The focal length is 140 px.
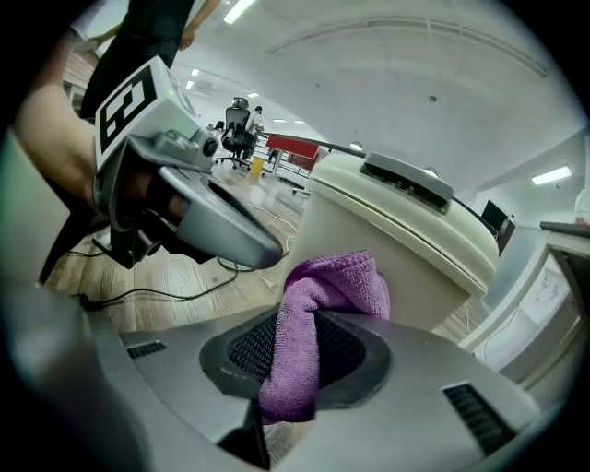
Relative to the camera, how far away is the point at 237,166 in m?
2.399

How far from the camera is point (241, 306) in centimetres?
35.3

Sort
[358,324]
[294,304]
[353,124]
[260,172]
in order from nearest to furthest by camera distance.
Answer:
[358,324] < [294,304] < [260,172] < [353,124]

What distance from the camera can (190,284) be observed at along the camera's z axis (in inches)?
13.27

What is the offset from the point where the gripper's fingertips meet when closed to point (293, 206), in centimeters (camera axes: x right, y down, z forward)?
(-3.4, -38.1, 131.5)

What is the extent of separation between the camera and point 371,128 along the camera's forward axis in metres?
3.700

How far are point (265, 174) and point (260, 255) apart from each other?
9.072ft

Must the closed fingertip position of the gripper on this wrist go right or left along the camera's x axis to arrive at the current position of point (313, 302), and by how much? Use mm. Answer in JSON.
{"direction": "right", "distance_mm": 19}

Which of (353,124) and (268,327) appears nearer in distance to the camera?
(268,327)

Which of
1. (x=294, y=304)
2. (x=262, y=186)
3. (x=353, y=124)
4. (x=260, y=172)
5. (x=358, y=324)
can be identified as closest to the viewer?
(x=358, y=324)

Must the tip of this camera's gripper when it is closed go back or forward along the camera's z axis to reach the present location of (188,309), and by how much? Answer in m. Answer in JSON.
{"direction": "forward", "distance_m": 0.172}

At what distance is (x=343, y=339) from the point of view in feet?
0.224

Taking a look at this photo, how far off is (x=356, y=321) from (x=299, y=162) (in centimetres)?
276.9

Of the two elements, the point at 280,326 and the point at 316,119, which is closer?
the point at 280,326

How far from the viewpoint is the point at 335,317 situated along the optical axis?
0.277ft

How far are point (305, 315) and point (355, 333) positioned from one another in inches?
1.42

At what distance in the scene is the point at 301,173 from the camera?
9.611ft

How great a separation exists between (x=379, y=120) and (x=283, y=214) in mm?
4781

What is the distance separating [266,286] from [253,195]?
3.246 feet

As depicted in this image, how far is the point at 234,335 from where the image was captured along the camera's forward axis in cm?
5.9

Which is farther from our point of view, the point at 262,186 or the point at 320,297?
the point at 262,186

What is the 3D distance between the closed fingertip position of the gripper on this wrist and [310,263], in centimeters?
3.7

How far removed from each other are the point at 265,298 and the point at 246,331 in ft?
1.246

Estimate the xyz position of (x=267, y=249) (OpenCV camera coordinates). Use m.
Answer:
(-0.020, 0.008, 0.093)

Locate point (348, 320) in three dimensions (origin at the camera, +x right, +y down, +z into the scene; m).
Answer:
(0.033, 0.053, 0.079)

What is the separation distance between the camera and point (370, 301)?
0.094m

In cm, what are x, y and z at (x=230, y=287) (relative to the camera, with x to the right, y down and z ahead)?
(-20.5, 15.2, 39.2)
